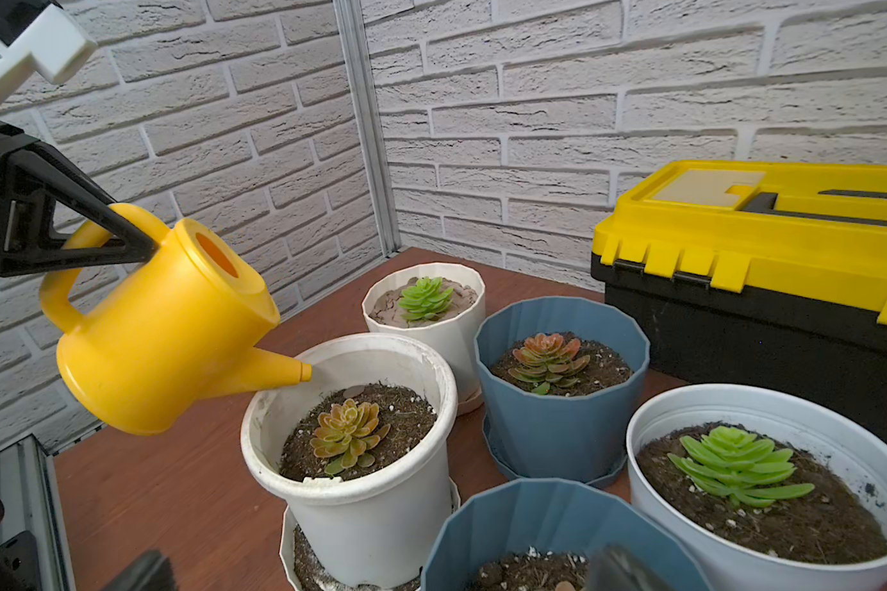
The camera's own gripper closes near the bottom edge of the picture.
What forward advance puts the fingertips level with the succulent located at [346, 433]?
21.3 cm
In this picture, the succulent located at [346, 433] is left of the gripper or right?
left
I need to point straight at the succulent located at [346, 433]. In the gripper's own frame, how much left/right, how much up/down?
left by 3.2 cm, down by 13.8 cm
